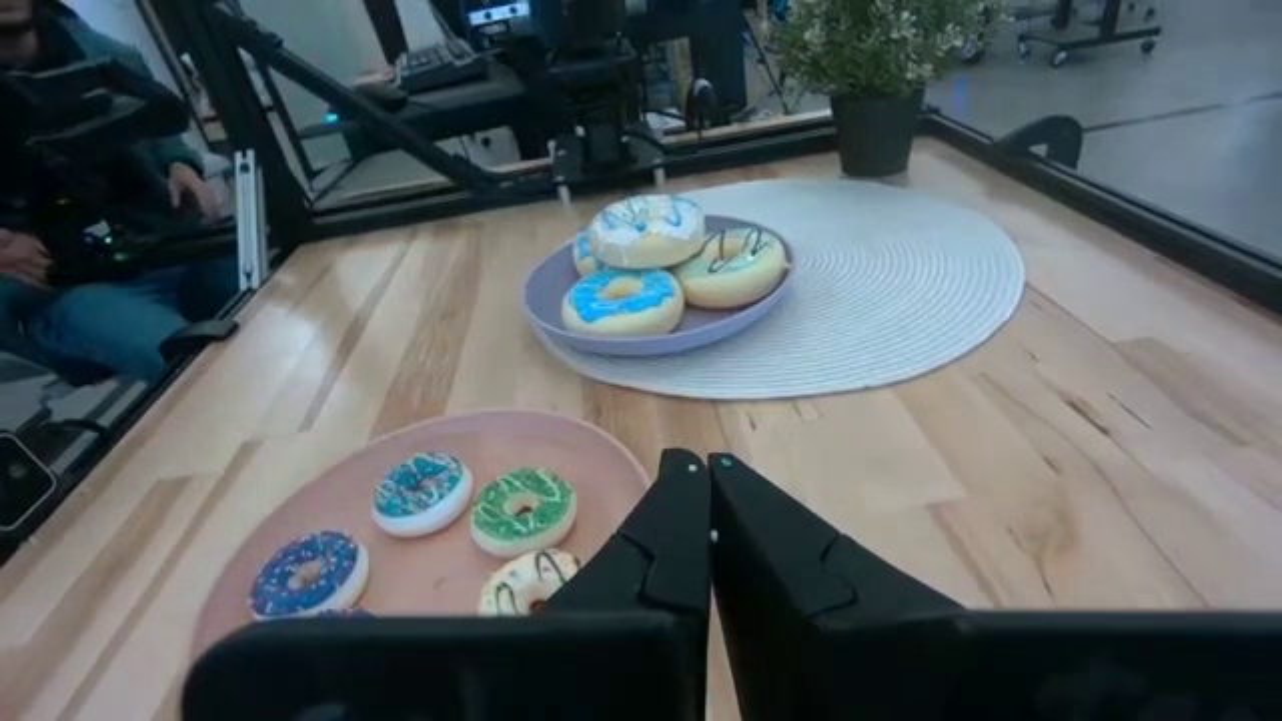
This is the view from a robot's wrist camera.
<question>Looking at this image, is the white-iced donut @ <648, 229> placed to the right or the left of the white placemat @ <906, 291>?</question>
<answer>left</answer>
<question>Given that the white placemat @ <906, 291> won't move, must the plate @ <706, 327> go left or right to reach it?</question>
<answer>right</answer>
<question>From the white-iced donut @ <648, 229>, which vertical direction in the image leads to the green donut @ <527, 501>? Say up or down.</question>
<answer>down</answer>
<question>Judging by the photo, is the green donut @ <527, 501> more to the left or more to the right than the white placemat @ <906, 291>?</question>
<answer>left</answer>
